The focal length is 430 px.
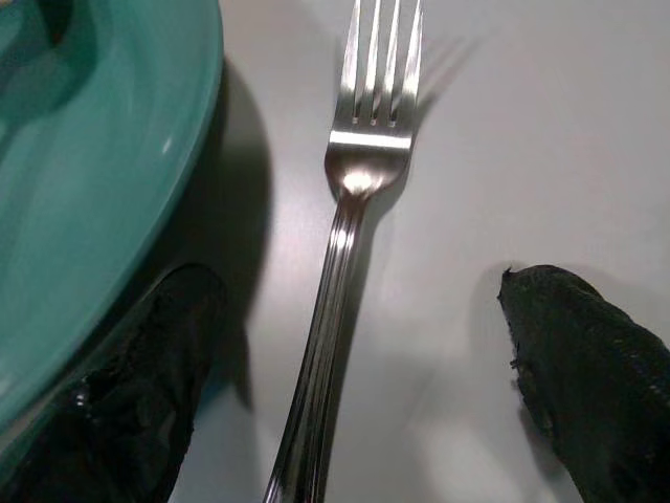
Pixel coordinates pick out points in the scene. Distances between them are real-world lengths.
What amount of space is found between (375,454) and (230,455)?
0.03 metres

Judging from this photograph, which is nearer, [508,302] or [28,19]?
[508,302]

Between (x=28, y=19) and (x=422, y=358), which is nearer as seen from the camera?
(x=422, y=358)

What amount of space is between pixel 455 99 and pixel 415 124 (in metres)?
0.01

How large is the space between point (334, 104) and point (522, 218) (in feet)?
0.20

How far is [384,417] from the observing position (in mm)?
94

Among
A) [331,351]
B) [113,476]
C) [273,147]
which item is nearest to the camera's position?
[113,476]

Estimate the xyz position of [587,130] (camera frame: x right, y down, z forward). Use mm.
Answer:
(69, -32, 114)

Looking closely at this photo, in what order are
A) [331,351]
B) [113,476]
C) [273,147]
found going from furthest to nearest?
[273,147]
[331,351]
[113,476]

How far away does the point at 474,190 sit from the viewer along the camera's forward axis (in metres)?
0.11

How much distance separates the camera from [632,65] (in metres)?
0.12

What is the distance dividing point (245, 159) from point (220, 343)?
1.98 inches

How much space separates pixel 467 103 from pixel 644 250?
5.9cm

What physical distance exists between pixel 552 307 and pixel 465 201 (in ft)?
0.13

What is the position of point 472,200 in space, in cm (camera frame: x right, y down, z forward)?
(3.6, -1.2, 11.0)

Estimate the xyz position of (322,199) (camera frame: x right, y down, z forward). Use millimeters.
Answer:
(-3, -13, 113)

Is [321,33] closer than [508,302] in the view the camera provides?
No

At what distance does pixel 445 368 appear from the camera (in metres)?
0.10

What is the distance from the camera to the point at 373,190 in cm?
10.5

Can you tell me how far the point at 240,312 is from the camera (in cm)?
10.3

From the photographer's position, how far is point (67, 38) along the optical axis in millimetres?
131

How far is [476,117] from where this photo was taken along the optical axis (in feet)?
0.39

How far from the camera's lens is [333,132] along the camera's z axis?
0.11 meters
